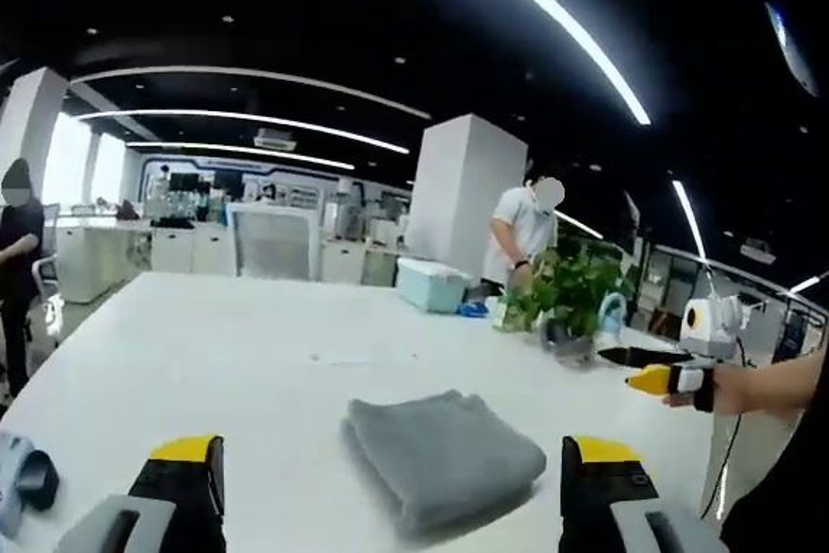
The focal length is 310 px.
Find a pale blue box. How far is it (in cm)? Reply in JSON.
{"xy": [431, 285], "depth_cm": 94.7}
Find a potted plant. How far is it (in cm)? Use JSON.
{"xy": [566, 295], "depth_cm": 78.0}
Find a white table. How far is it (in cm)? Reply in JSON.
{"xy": [241, 355], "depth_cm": 44.8}
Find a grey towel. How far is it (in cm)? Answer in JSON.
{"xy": [442, 456], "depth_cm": 28.3}
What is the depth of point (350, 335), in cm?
64.2
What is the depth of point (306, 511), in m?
0.209
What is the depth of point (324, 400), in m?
0.390
